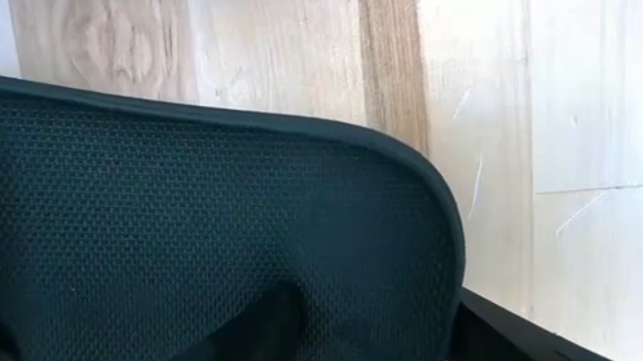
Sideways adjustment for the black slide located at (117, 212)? left: 0.058 meters
